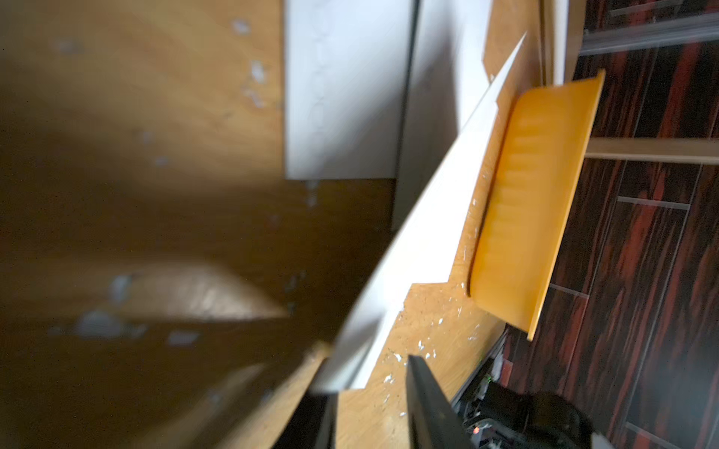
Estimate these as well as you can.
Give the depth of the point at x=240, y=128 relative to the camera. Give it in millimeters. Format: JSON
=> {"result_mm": 63}
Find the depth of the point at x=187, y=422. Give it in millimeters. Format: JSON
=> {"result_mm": 69}
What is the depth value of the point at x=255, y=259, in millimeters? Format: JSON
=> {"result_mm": 74}
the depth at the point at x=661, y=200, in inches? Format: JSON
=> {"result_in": 21.0}
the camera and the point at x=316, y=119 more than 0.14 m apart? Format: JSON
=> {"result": false}
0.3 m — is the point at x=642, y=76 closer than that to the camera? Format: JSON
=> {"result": false}
